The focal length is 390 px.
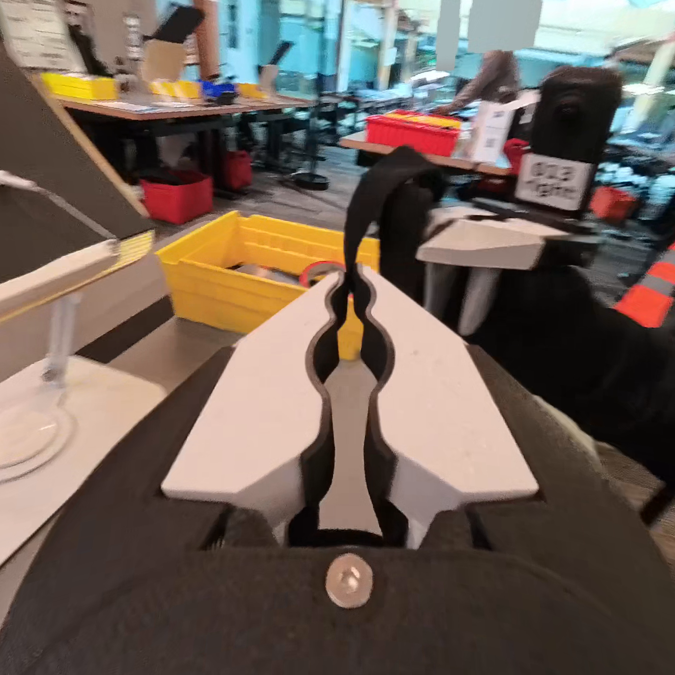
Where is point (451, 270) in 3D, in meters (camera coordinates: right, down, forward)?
(0.063, -0.038, 0.204)

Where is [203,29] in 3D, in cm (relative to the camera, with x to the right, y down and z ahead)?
(-131.6, -309.6, 370.1)

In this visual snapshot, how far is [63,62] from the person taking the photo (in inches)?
54.85

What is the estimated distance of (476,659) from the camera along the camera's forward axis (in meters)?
0.045

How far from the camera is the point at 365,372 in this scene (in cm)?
51.1

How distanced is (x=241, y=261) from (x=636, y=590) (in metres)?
0.704

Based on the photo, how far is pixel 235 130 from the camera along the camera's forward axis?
3635mm

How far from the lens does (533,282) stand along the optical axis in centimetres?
22.6

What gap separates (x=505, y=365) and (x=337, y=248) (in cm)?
43.1

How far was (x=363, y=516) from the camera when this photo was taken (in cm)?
35.4

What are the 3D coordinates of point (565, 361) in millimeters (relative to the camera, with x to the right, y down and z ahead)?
(158, 14, 261)

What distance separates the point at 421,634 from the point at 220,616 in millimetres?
24

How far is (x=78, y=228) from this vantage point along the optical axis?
0.333 m

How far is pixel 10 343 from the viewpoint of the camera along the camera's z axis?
0.487 meters

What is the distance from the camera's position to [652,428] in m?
0.269

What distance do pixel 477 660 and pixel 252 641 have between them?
25 millimetres

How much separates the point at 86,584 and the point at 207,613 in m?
0.019
